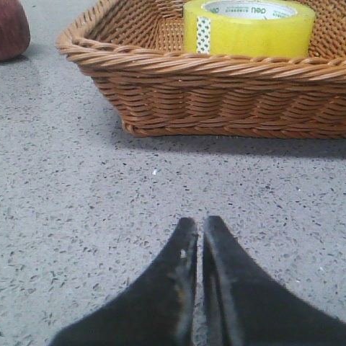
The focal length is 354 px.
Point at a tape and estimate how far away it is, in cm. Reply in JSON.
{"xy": [248, 27], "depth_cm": 26.1}
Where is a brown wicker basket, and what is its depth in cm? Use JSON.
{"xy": [256, 94], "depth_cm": 21.3}
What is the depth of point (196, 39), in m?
0.285
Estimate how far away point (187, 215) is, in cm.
18.8
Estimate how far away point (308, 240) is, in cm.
17.7
